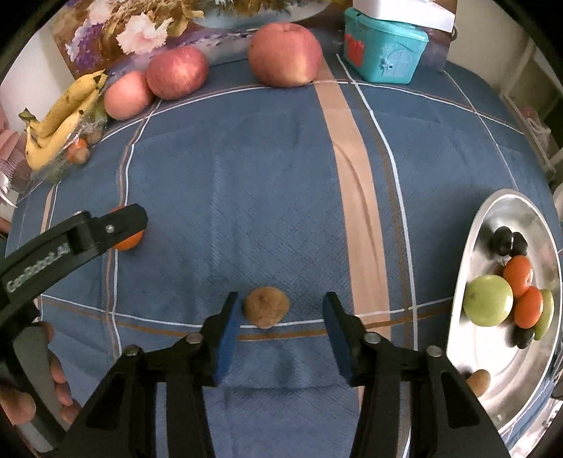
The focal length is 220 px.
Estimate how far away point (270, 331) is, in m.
0.131
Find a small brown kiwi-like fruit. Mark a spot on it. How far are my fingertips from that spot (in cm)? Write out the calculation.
Where the fingertips would meet: at (282, 301), depth ≈ 12.9 cm
Small brown kiwi-like fruit: at (267, 306), depth ≈ 12.2 cm
Ahead = object depth - fingertip depth = 12.2 - 12.9 = -0.7 cm
Right of the fingertips ≈ -0.9 cm
Down from the fingertips ≈ 0.1 cm
Straight-line distance = √(ahead² + right² + down²) = √((-0.7)² + (-0.9)² + 0.1²) = 1.1 cm
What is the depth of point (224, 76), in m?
0.203
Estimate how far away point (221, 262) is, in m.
0.144
